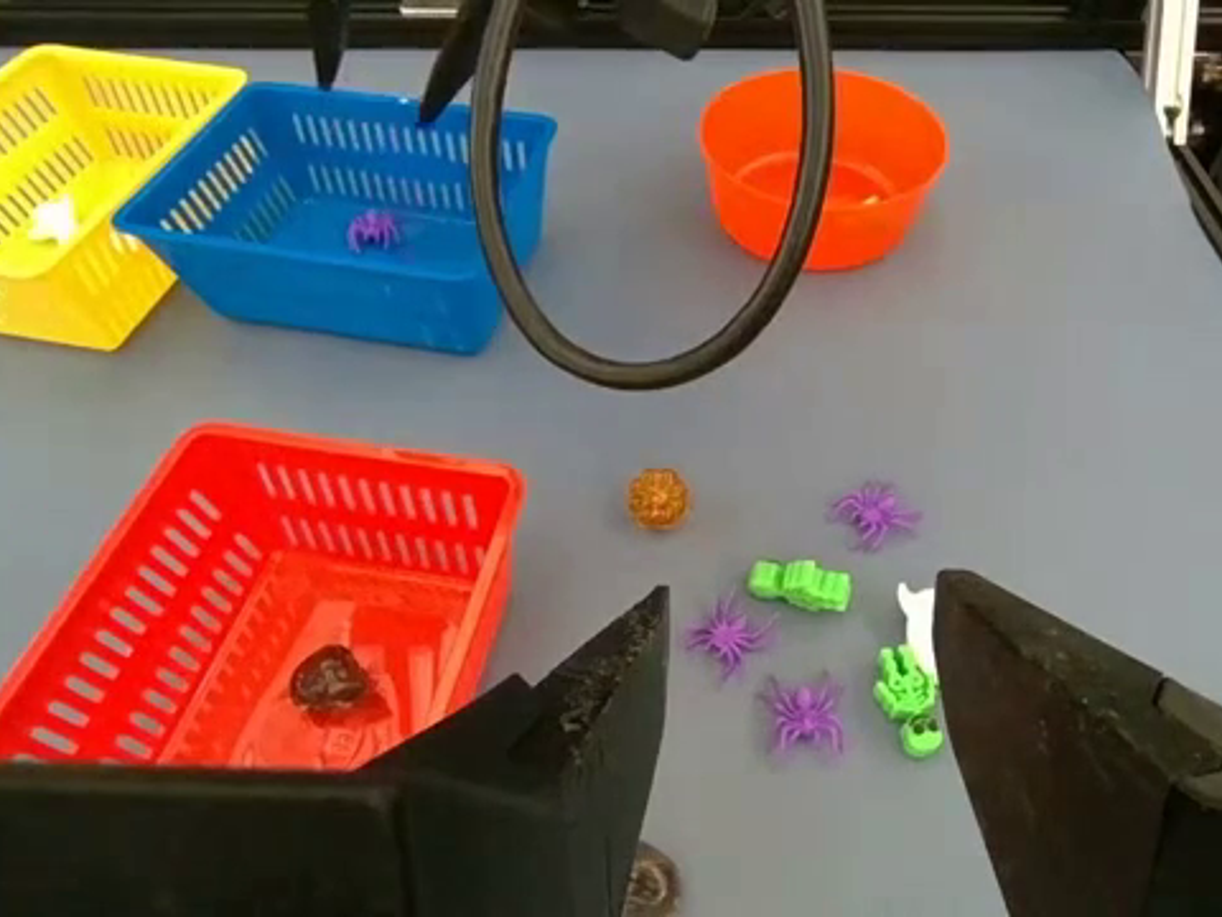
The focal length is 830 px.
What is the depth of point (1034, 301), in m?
0.388
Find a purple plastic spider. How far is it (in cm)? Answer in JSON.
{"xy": [805, 709], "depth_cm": 26.7}
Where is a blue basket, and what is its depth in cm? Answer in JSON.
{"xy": [306, 156], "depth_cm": 40.3}
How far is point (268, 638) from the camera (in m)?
0.277
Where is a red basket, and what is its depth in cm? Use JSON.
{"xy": [296, 543], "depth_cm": 29.1}
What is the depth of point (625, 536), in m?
0.308
